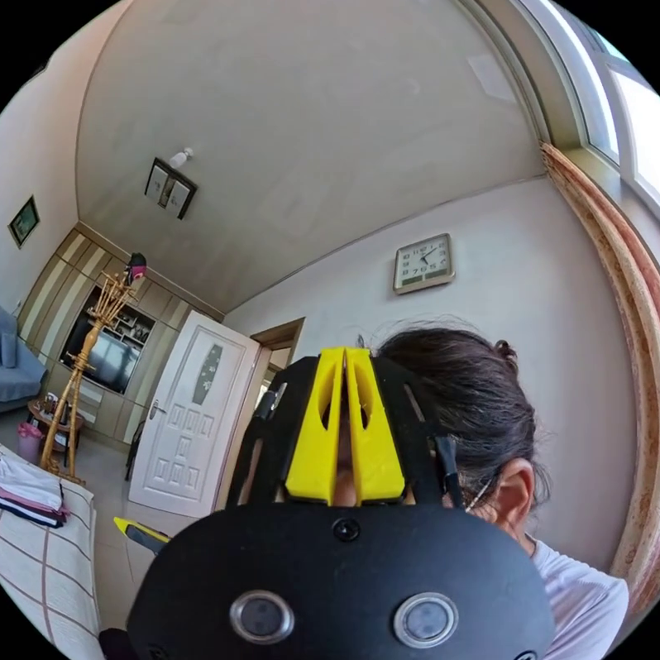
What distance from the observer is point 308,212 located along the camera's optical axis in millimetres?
1820

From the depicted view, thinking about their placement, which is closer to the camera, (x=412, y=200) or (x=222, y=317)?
(x=412, y=200)

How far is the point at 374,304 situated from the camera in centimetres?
138.4

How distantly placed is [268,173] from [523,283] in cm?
180.1

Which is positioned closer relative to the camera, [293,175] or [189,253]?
[293,175]

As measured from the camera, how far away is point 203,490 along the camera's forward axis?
1773 millimetres

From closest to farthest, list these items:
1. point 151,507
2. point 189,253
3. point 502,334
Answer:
point 502,334 < point 151,507 < point 189,253

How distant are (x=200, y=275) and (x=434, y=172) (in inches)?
117.14

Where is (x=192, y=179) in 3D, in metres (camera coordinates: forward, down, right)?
(1.623, -1.358, -1.209)

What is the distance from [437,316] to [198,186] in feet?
7.164

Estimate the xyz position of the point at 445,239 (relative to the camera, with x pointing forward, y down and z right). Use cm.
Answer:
(118.3, -52.6, 64.7)

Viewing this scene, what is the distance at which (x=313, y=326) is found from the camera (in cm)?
172.4

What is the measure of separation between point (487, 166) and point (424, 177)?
441mm

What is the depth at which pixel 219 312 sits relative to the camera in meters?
3.675

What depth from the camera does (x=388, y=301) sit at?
131.4cm

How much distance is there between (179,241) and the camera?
236.7 centimetres

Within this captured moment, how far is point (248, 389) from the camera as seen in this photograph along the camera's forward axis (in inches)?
90.63

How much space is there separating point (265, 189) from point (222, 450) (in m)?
2.414

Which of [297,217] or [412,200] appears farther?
[297,217]

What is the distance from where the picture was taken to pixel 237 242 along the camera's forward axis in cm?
227.9

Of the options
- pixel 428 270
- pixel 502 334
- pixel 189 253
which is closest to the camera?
pixel 502 334

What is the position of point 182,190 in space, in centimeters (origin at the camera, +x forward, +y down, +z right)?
(170.2, -131.5, -135.5)

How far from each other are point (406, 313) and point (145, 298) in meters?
3.667
